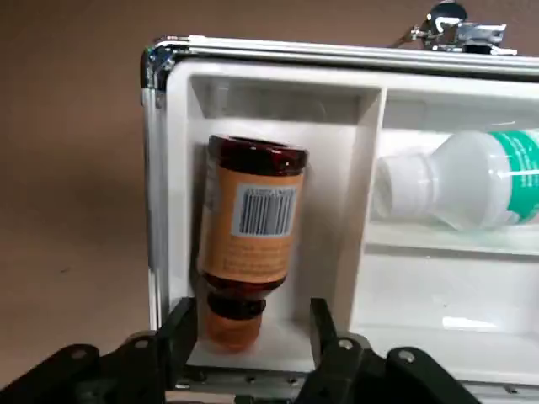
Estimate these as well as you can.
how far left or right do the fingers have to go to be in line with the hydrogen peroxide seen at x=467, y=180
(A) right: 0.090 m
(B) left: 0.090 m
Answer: A
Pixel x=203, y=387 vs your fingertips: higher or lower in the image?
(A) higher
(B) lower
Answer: B
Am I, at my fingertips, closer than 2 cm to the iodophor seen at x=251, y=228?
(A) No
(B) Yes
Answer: A
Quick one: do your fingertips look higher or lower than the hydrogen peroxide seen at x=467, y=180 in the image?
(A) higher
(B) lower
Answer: B
